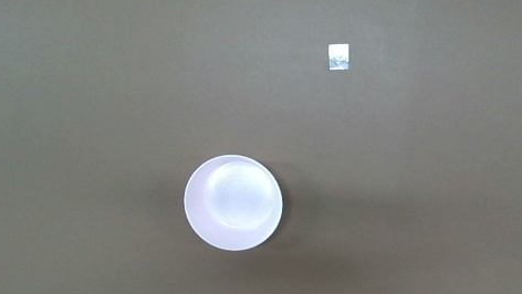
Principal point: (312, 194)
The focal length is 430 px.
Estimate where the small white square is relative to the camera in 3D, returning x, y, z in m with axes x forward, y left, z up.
0.531, -0.033, 0.178

